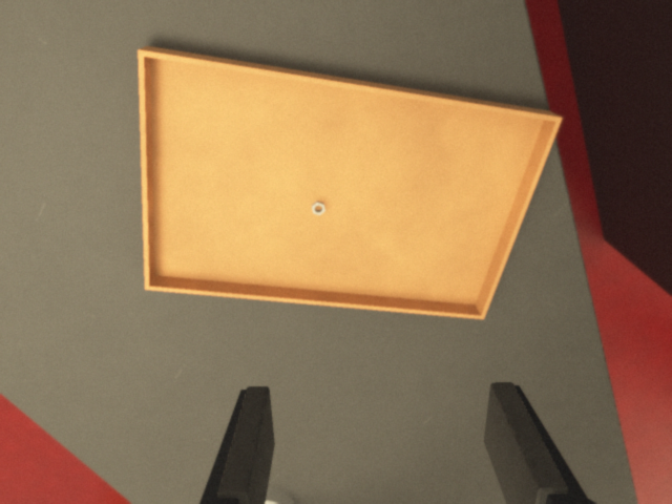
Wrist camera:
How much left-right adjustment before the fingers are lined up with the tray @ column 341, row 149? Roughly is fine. 0.01 meters left
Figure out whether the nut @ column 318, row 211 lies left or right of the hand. left
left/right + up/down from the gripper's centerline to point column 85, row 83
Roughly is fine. 0.19 meters left, 0.09 meters up
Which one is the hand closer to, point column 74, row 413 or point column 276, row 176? point column 276, row 176
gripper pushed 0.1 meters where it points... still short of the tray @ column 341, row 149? yes
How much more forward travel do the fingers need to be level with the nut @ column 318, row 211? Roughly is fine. 0.25 meters
